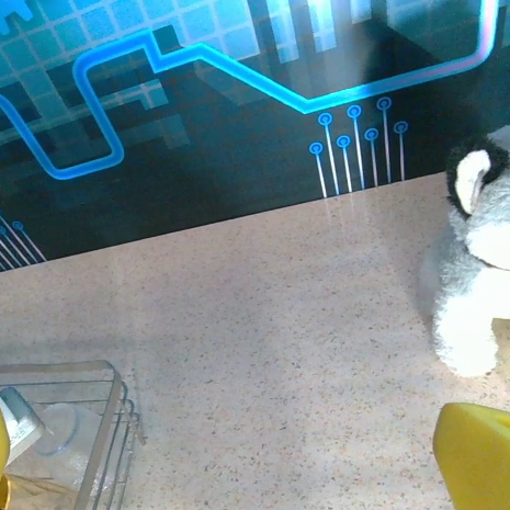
**What side-to-side motion aligns the claw with the grey-white plush animal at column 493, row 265?**
Best guess: 21.9 centimeters right.

**I'd like the distance from the camera to the grey-white plush animal.**
Somewhere near 33.6 centimeters.

